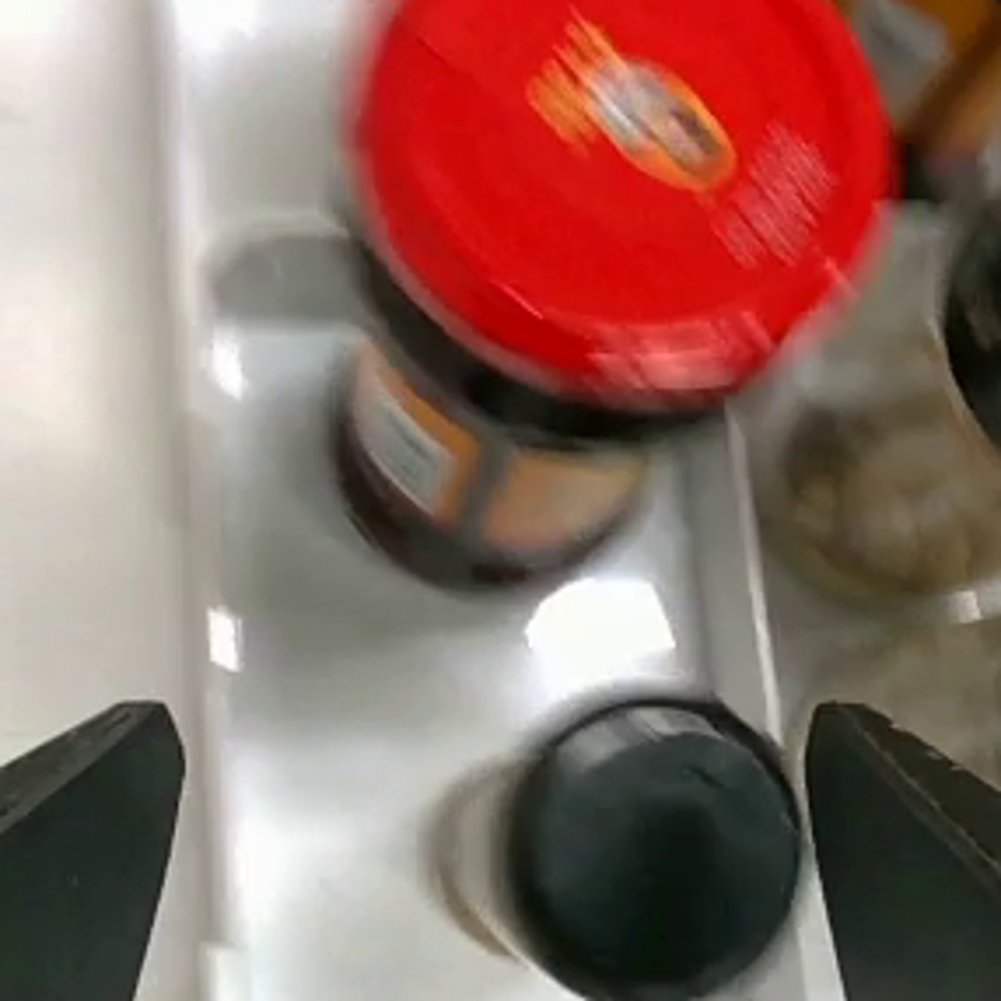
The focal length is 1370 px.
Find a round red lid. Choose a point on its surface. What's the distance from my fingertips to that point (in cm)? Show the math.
Where the fingertips would meet: pixel (487, 735), depth: about 14.9 cm
Round red lid: pixel (621, 141), depth: about 15.9 cm
Ahead = object depth - fingertip depth = 15.9 - 14.9 = 1.0 cm
Right of the fingertips: about 1.5 cm
Down from the fingertips: about -6.8 cm
Total distance = sqrt(ahead^2 + right^2 + down^2) = sqrt(1.0^2 + 1.5^2 + (-6.8)^2) = 7.0 cm
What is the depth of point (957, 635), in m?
0.242
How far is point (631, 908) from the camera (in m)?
0.170
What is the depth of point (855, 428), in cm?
26.3
